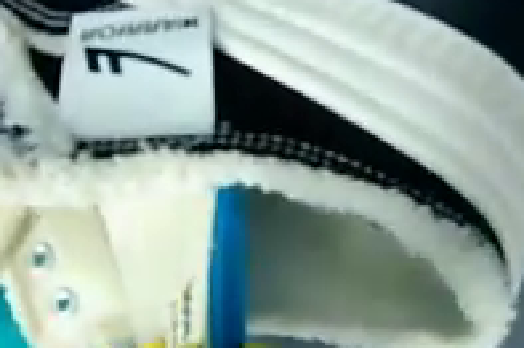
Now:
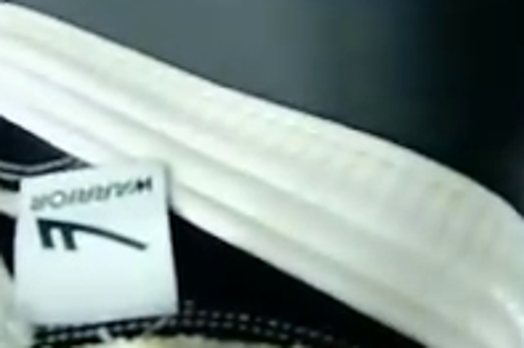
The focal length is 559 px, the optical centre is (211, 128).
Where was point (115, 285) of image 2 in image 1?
[157, 107]
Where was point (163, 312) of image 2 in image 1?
[201, 131]
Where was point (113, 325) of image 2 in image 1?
[152, 139]
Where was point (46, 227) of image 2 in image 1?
[94, 54]
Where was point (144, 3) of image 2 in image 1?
out of view
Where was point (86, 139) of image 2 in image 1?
out of view
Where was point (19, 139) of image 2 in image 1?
out of view
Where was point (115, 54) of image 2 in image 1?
out of view
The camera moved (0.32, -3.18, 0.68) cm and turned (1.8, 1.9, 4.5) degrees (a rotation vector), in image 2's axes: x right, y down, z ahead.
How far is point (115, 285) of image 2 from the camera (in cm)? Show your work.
Match in image 1: (157, 107)
Lens distortion: too large to triangulate
Depth ≈ 10.9 cm
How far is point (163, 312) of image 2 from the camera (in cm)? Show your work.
Match in image 1: (201, 131)
Lens distortion: too large to triangulate
Depth ≈ 10.5 cm
